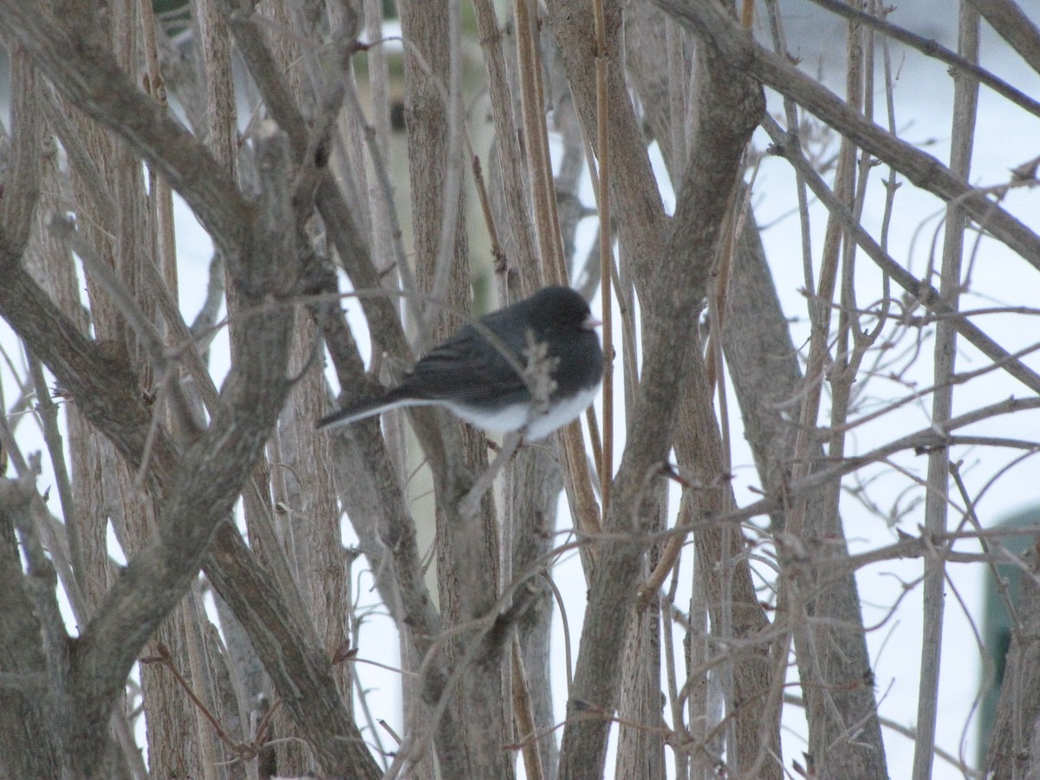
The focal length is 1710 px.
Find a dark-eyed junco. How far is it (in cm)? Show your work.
Location: (503, 376)
Endpoints: (317, 425), (598, 341)
Span in the image = √((598 - 317)² + (425 - 341)²) = 293 px
Real span ≈ 13.5 cm
Depth = focal length · real span / span in the image = 1710 · 13.5 / 293 = 78.8 cm
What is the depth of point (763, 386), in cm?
82.9
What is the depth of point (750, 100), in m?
0.564
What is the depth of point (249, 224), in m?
0.540
